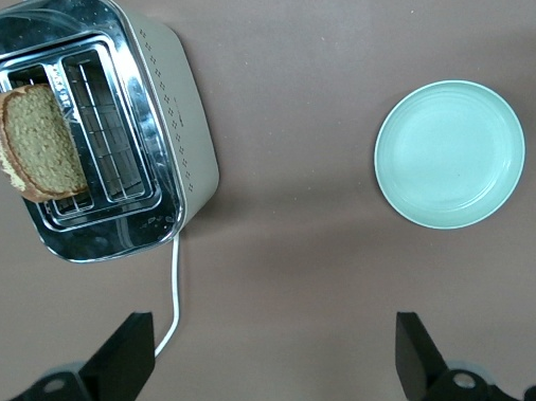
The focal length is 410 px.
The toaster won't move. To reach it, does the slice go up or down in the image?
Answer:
up
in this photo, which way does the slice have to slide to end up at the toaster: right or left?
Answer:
right
